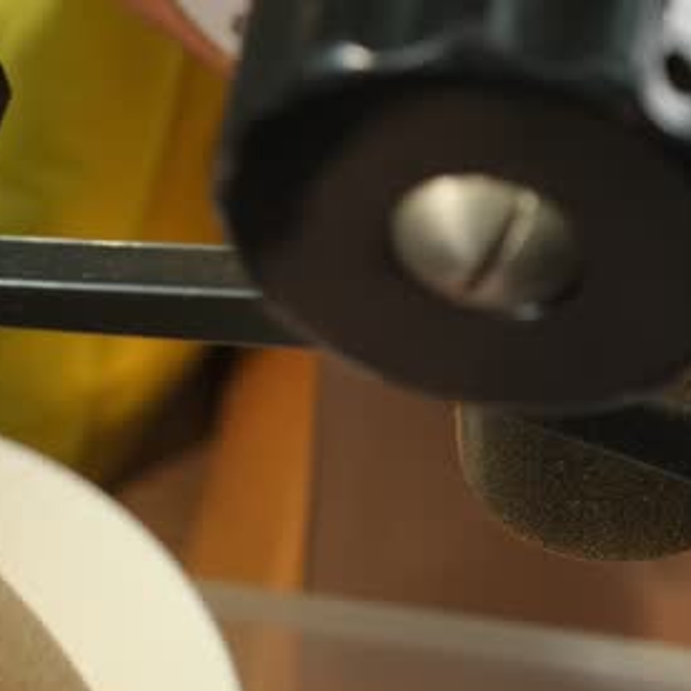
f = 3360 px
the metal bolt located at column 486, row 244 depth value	30.5 centimetres
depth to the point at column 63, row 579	48.4 centimetres
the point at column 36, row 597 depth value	48.8 centimetres
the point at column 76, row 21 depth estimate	54.8 centimetres
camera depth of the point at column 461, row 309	31.2 centimetres
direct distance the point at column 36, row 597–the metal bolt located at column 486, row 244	19.7 centimetres
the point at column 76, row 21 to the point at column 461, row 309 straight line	25.3 centimetres
